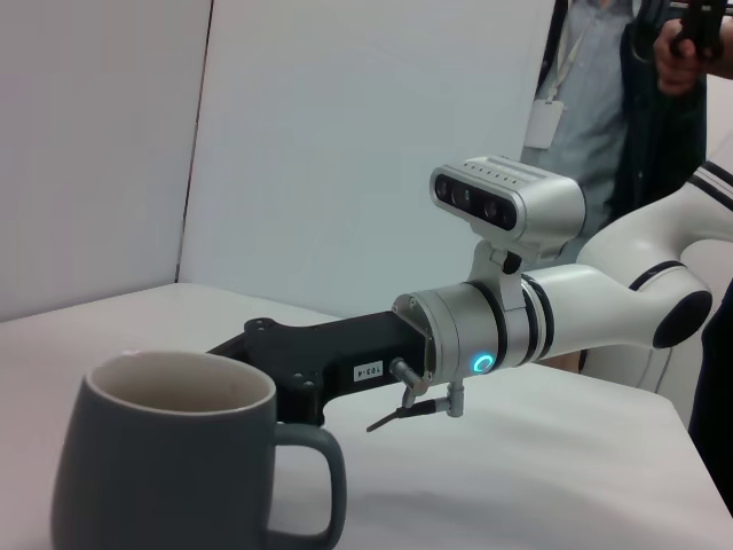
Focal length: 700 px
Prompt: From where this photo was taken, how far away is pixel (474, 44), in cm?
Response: 81.7 cm

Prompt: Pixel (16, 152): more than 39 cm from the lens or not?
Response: yes

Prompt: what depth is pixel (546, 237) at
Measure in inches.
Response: 15.0 in

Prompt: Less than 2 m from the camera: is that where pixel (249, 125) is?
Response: yes

